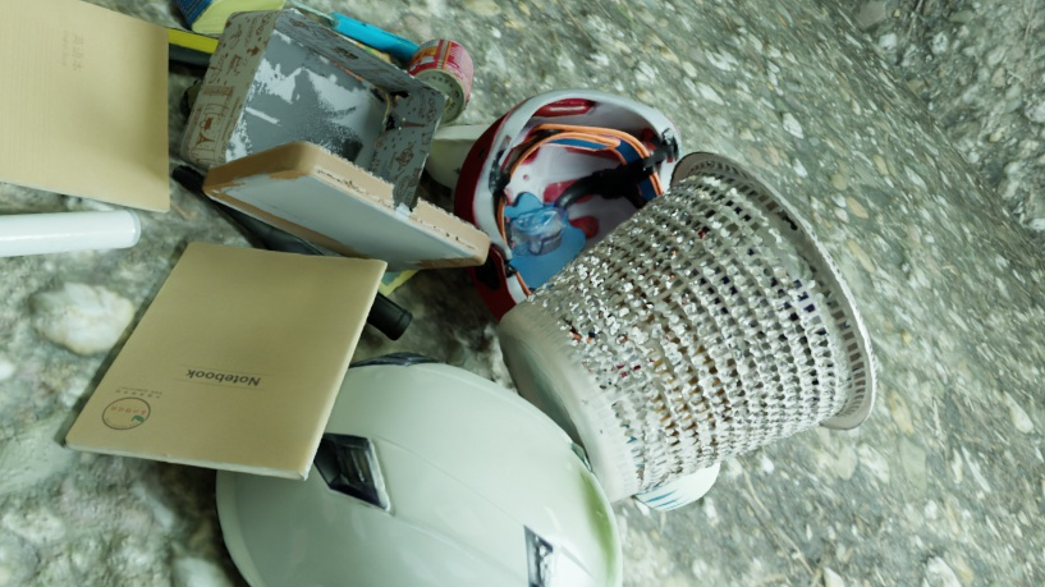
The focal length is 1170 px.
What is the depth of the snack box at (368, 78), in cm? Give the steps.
Endpoints: (302, 24), (398, 163)
Real size ≈ 15.6 cm
Size in pixels = √((398 - 302)² + (163 - 24)²) = 169 px
Depth = focal length × real size / size in pixels = 1170 × 15.6 / 169 = 108.0 cm
